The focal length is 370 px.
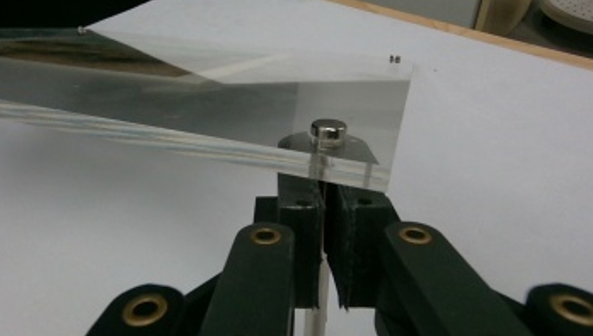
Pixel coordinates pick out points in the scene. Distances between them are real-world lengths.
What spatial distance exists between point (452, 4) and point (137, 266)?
129.1 cm

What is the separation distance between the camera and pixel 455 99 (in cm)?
25.0

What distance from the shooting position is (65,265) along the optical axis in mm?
175

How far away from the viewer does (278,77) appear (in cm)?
28.2

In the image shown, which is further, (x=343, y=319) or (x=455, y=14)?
(x=455, y=14)

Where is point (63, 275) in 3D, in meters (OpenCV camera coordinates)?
(-0.109, 0.050, 0.171)

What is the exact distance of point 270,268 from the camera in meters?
0.064

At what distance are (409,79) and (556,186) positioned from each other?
0.118 m

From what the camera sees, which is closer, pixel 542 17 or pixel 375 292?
pixel 375 292

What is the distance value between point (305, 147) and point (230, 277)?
2.07 inches

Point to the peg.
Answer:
[316, 328]

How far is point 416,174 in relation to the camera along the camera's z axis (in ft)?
0.673

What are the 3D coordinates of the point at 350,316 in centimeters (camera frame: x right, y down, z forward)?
(2.1, 5.9, 14.9)

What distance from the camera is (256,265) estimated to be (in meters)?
0.064

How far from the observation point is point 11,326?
0.154m

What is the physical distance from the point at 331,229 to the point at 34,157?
227 mm

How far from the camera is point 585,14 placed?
1.303 meters

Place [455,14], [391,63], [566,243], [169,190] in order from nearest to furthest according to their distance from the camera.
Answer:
1. [566,243]
2. [169,190]
3. [391,63]
4. [455,14]
